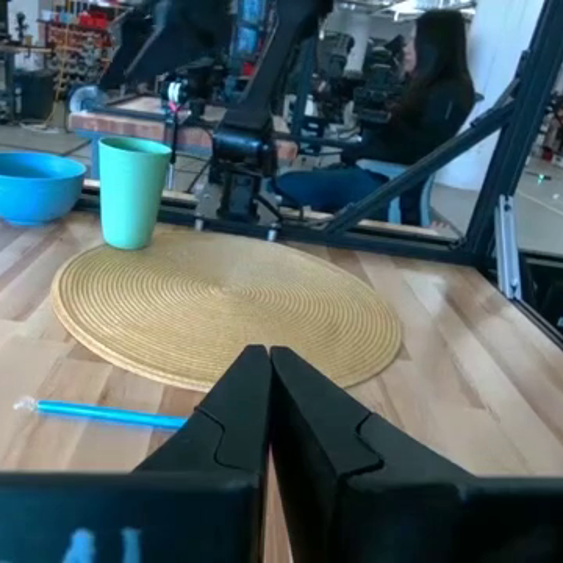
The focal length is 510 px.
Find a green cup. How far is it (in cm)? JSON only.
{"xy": [133, 157], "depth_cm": 57.9}
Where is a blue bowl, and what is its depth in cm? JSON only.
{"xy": [25, 182], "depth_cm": 62.2}
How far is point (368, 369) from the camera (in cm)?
45.4
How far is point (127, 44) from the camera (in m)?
0.547
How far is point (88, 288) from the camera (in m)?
0.526
